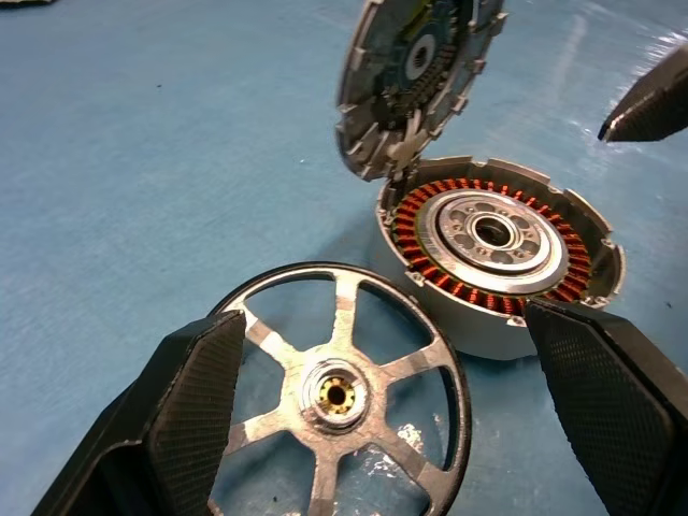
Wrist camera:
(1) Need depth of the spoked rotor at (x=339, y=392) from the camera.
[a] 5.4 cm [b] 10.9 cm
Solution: [b] 10.9 cm
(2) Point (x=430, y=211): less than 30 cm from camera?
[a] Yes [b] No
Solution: [a] Yes
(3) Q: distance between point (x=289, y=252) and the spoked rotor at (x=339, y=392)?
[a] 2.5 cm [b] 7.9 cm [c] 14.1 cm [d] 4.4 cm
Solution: [b] 7.9 cm
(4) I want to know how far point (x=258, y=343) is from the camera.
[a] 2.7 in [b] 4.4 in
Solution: [b] 4.4 in
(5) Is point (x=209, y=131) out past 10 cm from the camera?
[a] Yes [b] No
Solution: [a] Yes
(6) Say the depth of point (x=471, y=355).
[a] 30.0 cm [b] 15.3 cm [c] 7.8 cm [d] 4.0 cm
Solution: [b] 15.3 cm
